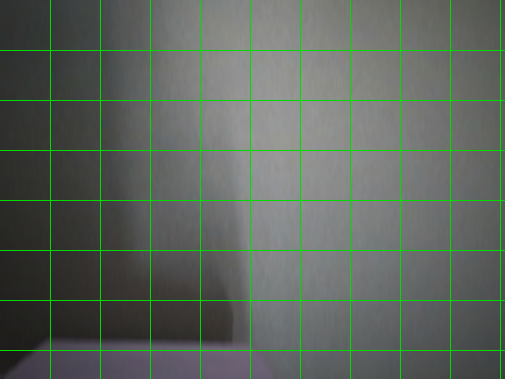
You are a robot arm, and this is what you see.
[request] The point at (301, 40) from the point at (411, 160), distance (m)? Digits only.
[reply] 0.056
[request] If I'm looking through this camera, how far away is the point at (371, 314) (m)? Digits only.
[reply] 0.215
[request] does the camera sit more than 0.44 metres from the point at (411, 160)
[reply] no
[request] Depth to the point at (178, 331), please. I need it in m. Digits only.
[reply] 0.201
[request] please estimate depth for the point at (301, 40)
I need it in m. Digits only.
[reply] 0.217
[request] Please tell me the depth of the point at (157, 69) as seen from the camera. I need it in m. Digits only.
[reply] 0.207
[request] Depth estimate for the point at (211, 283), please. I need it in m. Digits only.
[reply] 0.205
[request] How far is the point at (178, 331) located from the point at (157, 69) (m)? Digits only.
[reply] 0.088
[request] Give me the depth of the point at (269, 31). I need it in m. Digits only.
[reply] 0.215
